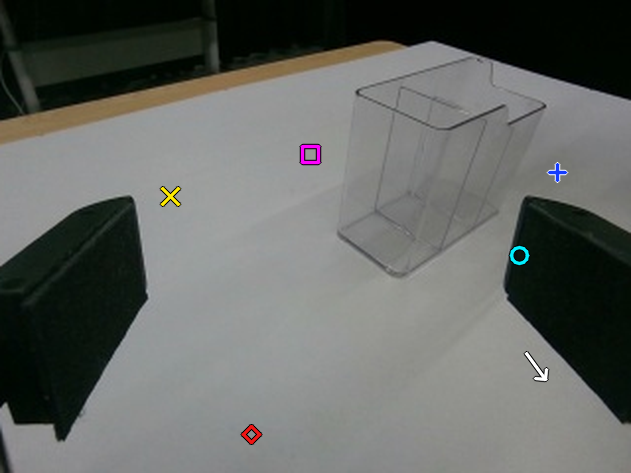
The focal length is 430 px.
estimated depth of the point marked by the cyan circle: 9.8 cm.
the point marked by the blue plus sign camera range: 40.3 cm.
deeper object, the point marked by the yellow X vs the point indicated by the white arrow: The point marked by the yellow X.
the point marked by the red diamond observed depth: 18.8 cm.
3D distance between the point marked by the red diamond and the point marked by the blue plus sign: 36.1 cm.
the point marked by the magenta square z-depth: 39.5 cm.
